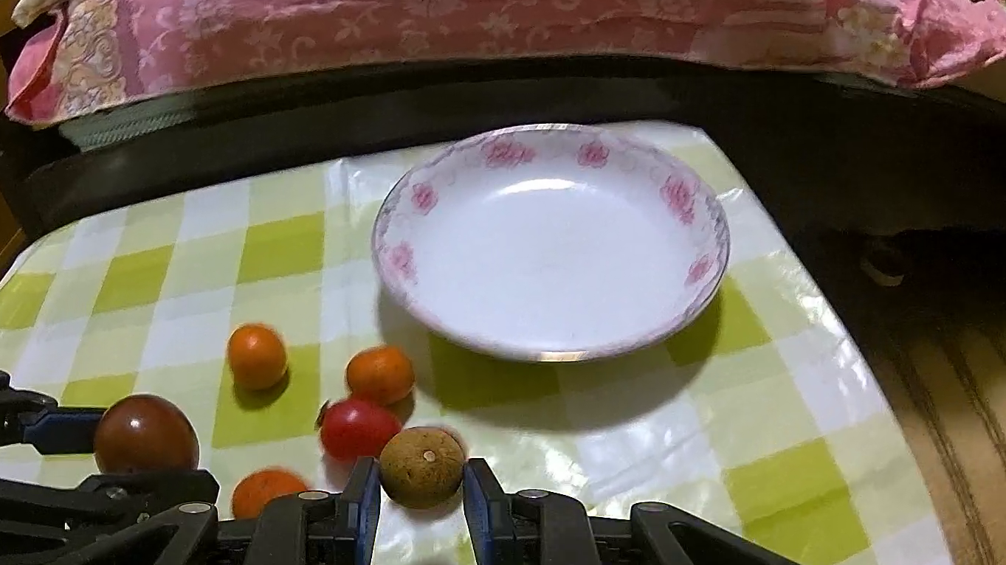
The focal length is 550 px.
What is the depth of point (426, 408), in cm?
24.8
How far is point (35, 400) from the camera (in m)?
0.16
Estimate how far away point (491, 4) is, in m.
0.32
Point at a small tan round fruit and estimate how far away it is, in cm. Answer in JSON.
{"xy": [424, 466], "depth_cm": 13.6}
